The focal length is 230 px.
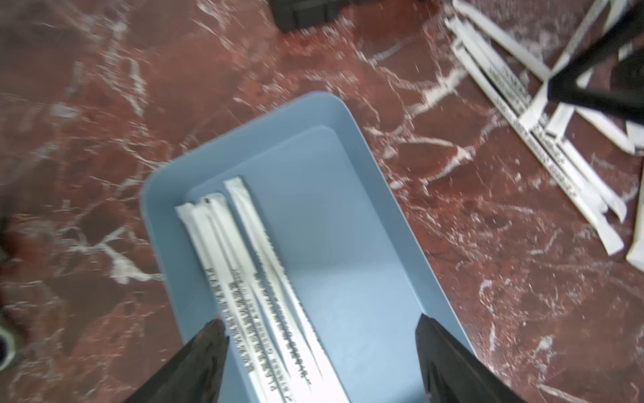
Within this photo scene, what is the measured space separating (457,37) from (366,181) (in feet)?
0.61

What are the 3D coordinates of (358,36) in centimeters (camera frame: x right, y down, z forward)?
(4.1, -16.9, 24.9)

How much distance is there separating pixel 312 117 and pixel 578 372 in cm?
30.6

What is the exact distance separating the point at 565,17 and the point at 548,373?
33.4 centimetres

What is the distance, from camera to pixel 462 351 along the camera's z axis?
0.07 metres

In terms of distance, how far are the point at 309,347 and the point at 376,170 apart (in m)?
0.15

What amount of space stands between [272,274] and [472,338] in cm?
18.2

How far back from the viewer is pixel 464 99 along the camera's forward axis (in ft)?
0.76

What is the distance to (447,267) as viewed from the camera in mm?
205

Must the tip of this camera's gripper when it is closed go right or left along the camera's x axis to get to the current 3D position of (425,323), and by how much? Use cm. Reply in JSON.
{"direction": "right", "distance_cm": 4.0}

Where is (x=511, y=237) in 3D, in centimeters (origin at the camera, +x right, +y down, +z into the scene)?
(17.6, 3.2, 20.8)

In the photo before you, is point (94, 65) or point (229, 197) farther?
point (94, 65)

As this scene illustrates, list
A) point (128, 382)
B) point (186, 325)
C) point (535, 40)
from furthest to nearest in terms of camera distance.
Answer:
1. point (535, 40)
2. point (128, 382)
3. point (186, 325)

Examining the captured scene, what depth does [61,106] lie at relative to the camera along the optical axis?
247 mm

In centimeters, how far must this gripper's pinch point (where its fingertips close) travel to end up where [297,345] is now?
11.6

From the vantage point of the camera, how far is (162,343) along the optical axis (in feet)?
0.67

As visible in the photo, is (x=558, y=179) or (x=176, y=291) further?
(x=558, y=179)

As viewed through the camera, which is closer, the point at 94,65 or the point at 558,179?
the point at 558,179

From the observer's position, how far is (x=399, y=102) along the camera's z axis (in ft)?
0.77

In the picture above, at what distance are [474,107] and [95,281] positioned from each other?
1.332 ft

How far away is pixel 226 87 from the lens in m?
0.24

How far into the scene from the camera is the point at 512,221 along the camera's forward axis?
0.690 ft

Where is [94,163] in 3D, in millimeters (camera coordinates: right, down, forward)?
(-237, -36, 234)

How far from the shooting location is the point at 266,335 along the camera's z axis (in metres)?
0.19

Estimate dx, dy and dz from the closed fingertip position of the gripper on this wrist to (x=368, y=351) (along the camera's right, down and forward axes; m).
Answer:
(0.040, 0.070, 0.096)

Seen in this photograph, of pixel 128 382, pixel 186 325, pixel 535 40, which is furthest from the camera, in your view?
pixel 535 40

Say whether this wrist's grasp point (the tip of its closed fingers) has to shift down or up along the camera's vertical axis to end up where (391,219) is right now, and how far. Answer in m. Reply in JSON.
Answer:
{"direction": "up", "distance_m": 0.036}
